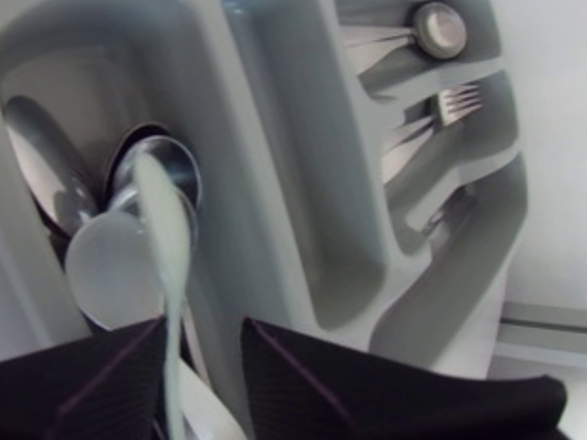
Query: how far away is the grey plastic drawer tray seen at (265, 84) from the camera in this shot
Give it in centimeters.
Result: Approx. 15.5cm
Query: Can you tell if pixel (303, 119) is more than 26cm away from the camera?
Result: No
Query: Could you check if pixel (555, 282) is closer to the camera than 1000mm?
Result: Yes
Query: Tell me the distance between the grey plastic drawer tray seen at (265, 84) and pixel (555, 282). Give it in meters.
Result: Approx. 0.738m
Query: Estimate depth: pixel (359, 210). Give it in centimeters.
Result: Approx. 16.0cm
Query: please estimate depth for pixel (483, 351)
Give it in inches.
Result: Approx. 17.4in
